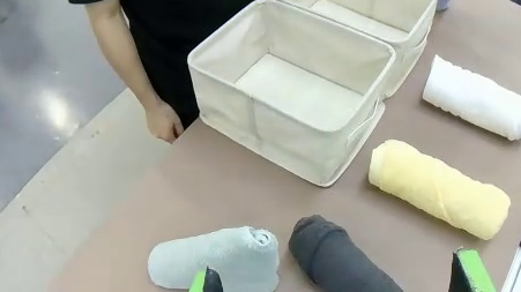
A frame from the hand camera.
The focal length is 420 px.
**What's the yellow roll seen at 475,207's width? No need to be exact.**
About 0.07 meters.

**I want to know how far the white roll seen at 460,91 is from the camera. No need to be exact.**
About 0.70 meters.

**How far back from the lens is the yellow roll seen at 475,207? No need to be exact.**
About 0.56 meters.

